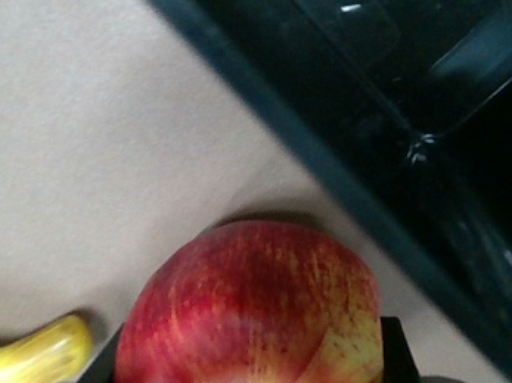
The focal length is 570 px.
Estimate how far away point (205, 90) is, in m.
0.16
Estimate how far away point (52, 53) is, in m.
0.16
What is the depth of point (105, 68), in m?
0.16
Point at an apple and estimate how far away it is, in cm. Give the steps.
Pixel: (251, 355)
Endpoints: (118, 349), (381, 349)
Size in the image = 381 − 118 = 263 px
Actual size ≈ 5.8 cm
Depth = focal length × actual size / size in the image = 570 × 5.8 / 263 = 12.6 cm
